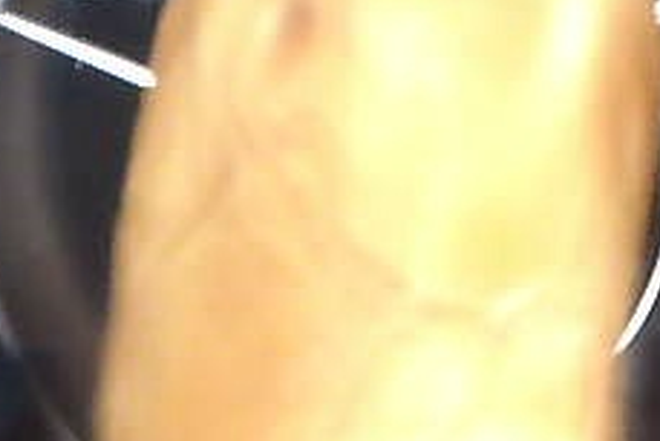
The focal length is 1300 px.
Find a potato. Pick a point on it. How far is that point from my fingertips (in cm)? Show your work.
Where the fingertips would meet: pixel (356, 388), depth ≈ 12.3 cm
Potato: pixel (376, 344), depth ≈ 9.7 cm
Forward = object depth - fingertip depth = 9.7 - 12.3 = -2.6 cm
Right of the fingertips ≈ 0.1 cm
Down from the fingertips ≈ -1.0 cm
Straight-line distance = √(forward² + right² + down²) = √((-2.6)² + 0.1² + (-1.0)²) = 2.8 cm
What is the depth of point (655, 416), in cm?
11.7
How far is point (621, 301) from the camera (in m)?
0.104
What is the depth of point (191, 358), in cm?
9.9
